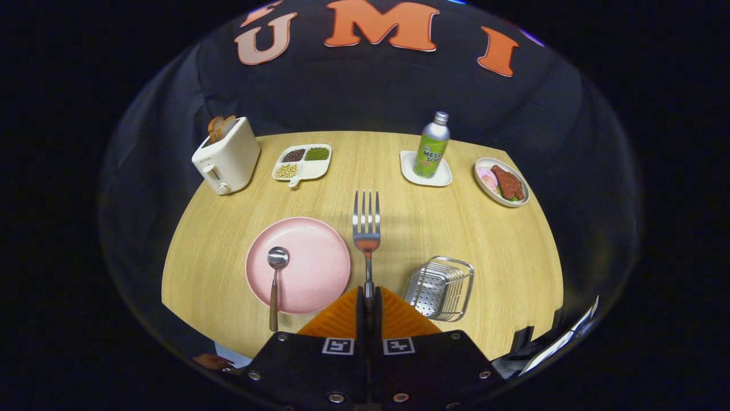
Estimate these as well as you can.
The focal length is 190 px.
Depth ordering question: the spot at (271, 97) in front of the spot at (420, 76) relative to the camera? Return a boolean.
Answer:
false
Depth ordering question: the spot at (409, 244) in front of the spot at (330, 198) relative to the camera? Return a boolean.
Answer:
true
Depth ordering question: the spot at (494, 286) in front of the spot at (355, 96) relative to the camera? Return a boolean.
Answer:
true
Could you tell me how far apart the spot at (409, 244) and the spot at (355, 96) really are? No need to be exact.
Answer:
about 0.60 meters
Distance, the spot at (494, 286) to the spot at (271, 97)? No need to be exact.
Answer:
about 1.00 meters
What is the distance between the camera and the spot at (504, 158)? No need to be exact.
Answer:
about 0.55 meters
